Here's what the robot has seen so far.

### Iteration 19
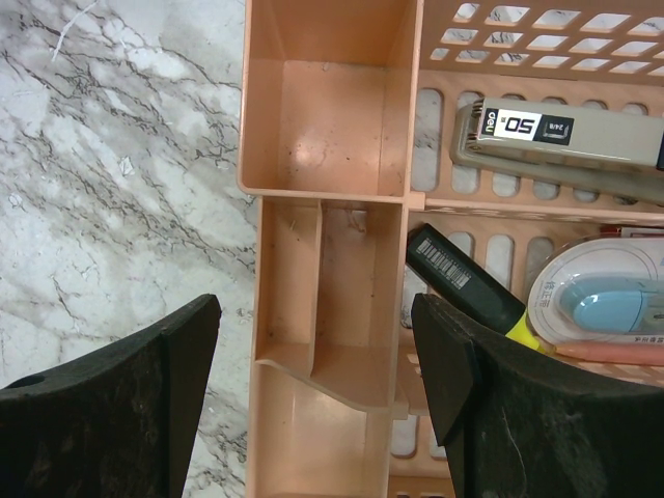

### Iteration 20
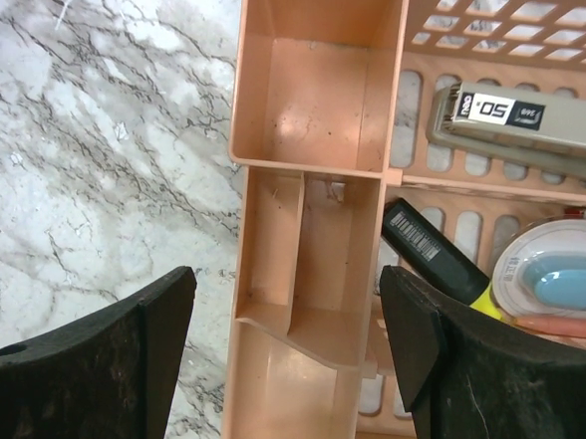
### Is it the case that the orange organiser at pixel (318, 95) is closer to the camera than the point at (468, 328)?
No

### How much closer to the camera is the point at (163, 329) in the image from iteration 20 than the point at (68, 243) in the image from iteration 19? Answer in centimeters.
12.4 centimetres

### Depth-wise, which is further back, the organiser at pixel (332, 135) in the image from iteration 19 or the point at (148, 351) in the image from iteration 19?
The organiser at pixel (332, 135) in the image from iteration 19

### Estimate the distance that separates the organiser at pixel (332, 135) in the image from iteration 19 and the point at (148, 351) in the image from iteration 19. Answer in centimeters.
17.2 centimetres

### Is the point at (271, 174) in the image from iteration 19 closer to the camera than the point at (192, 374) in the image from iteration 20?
Yes

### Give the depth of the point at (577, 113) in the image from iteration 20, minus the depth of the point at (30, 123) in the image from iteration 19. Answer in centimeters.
-4.6 centimetres

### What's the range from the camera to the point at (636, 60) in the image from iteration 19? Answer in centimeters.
19.8 centimetres

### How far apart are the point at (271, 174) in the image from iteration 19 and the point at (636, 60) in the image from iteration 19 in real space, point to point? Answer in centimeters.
19.0 centimetres

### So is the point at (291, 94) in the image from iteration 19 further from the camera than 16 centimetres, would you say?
Yes

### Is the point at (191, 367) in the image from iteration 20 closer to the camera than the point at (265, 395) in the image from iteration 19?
No

